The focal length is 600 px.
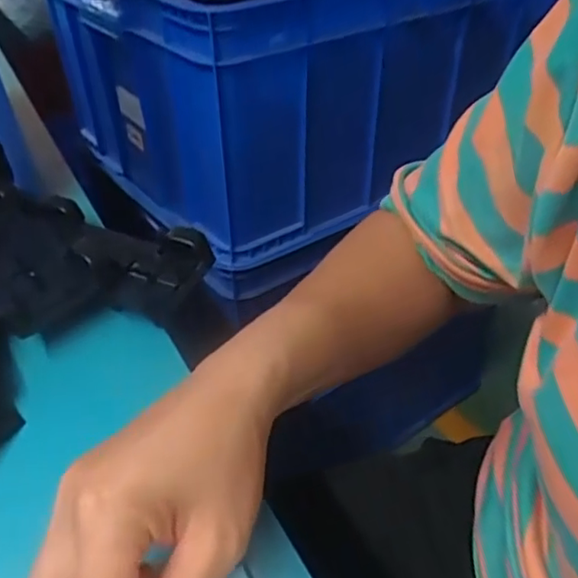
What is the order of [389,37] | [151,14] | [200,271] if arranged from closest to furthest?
[200,271] < [151,14] < [389,37]

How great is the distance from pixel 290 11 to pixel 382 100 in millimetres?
198

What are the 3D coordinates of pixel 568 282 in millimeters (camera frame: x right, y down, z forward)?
(131, -3, 286)

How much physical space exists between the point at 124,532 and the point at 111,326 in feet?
0.724

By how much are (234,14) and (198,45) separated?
46mm

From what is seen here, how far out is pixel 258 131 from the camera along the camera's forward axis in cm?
63.9

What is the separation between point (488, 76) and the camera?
0.793 meters

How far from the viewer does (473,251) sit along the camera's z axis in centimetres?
32.4

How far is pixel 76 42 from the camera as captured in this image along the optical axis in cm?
73.2

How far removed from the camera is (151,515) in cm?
21.6

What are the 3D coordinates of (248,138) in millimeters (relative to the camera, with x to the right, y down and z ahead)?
(-43, -160, 638)

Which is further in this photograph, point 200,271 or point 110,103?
point 110,103

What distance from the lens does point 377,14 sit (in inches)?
25.08

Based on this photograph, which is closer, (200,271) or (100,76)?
(200,271)

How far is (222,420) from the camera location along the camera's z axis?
0.242 meters

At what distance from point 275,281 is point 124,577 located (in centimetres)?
54.1

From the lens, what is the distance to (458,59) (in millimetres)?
748

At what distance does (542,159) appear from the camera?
27.3 centimetres

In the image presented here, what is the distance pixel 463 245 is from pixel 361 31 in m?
0.403

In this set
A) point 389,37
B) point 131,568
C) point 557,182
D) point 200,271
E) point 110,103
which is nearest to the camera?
point 131,568

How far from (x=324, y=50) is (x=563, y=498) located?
49.1cm

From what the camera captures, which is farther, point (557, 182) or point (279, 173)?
point (279, 173)

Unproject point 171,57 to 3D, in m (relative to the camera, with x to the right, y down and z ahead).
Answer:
(-0.121, -0.238, 0.612)
